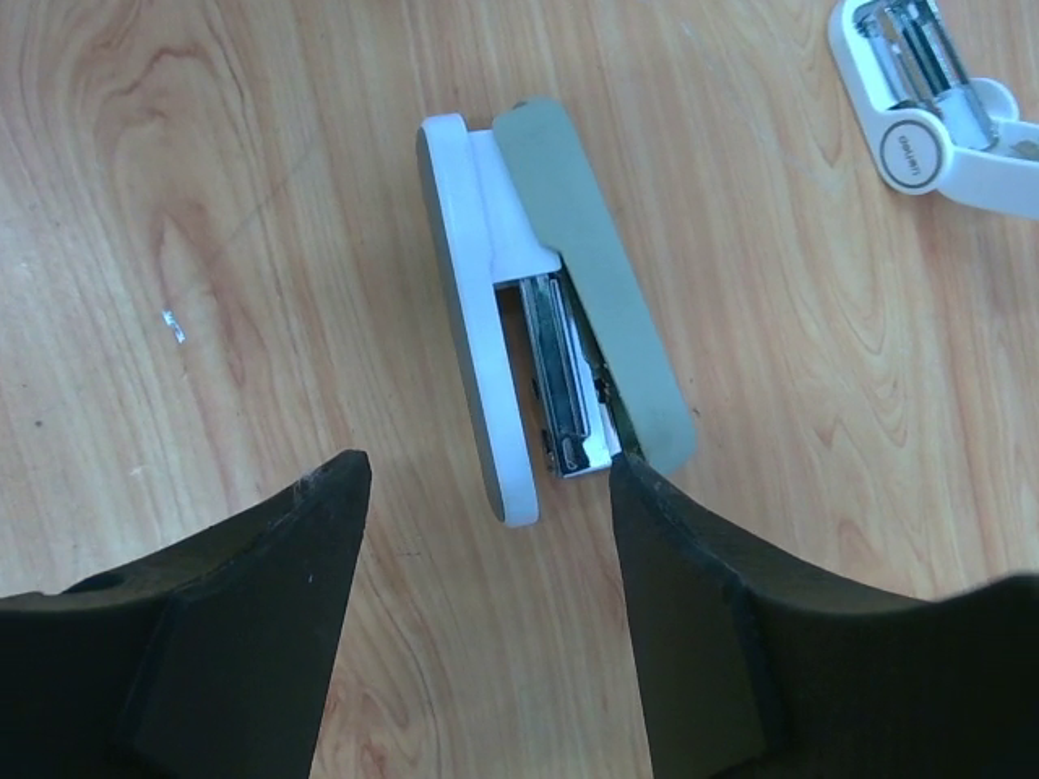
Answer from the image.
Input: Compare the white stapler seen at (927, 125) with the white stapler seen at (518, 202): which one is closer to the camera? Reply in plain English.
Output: I'd say the white stapler seen at (518, 202).
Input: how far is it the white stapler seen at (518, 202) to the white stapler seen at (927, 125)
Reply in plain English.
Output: Somewhere around 12.5 cm.
